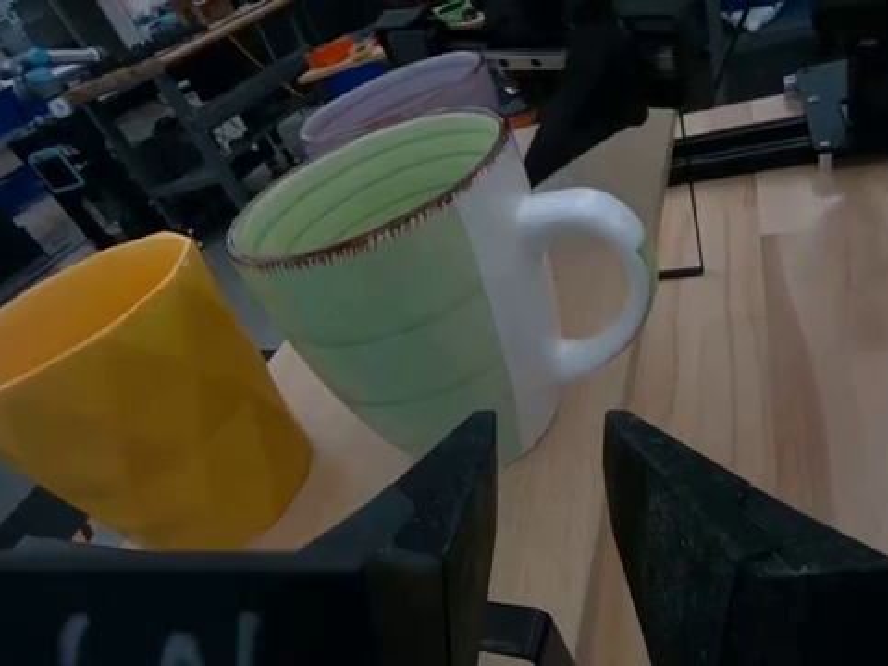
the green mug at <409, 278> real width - 10.8 cm.
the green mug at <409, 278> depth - 14.6 cm.
